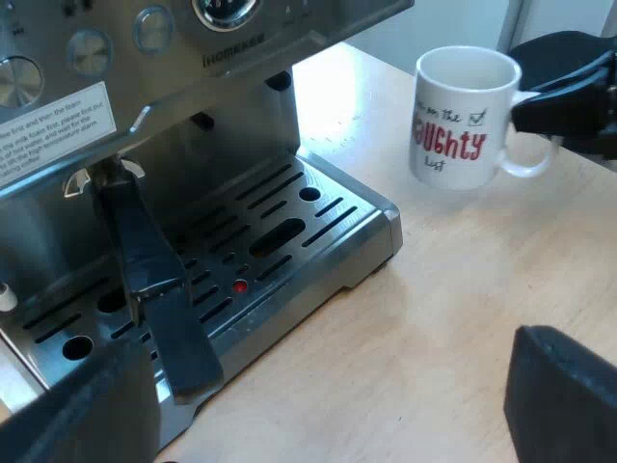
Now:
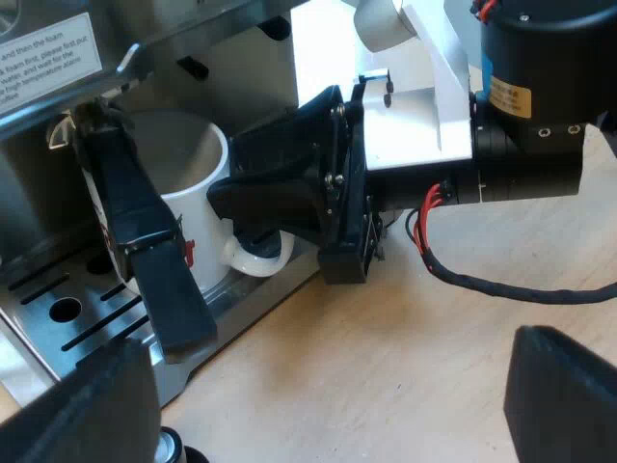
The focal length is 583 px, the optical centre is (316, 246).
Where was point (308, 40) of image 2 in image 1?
[310, 79]
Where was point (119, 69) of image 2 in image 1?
[131, 130]
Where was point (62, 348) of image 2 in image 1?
hidden
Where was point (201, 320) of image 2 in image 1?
[208, 364]
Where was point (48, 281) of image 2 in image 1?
[62, 319]
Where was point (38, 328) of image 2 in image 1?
[52, 366]
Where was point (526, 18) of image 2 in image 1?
moved
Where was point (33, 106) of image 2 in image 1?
[52, 167]
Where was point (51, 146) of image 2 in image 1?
[66, 194]
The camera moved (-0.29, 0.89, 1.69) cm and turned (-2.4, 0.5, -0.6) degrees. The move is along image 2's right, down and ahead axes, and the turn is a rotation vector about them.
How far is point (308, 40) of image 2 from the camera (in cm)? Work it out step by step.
In image 1: (310, 79)
Lens distortion: small
Without the rotation = (310, 79) rotated by (2.4, -0.5, 0.6) degrees = (307, 52)
Parallax in y = 52 - 40 = 12 px
Pixels from centre = 52 - 246 = -194 px
Depth = (focal length * move down - pixels from centre * move ahead) / parallax = (583 * 0.89 - (-194) * 1.69) / 12 = (518.87 - (-327.86)) / 12 = 846.73 / 12 = 70.6 cm
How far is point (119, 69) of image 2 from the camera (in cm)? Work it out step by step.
In image 1: (131, 130)
Lens distortion: small
Without the rotation = (131, 130) rotated by (2.4, -0.5, 0.6) degrees = (125, 102)
Parallax in y = 102 - 69 = 33 px
Pixels from centre = 102 - 246 = -144 px
Depth = (focal length * move down - pixels from centre * move ahead) / parallax = (583 * 0.89 - (-144) * 1.69) / 33 = (518.87 - (-243.36)) / 33 = 762.23 / 33 = 23.1 cm
